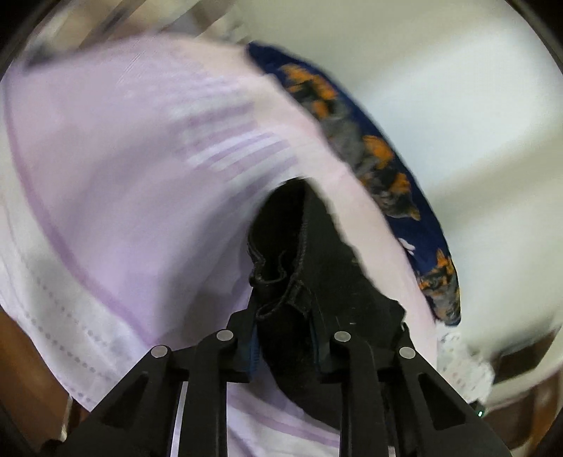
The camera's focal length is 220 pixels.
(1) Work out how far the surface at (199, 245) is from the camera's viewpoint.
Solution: approx. 136 millimetres
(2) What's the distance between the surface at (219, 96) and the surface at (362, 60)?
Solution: approx. 428 millimetres
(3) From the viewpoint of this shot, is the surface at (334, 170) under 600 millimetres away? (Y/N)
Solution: Y
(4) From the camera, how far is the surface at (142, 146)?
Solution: approx. 122 millimetres
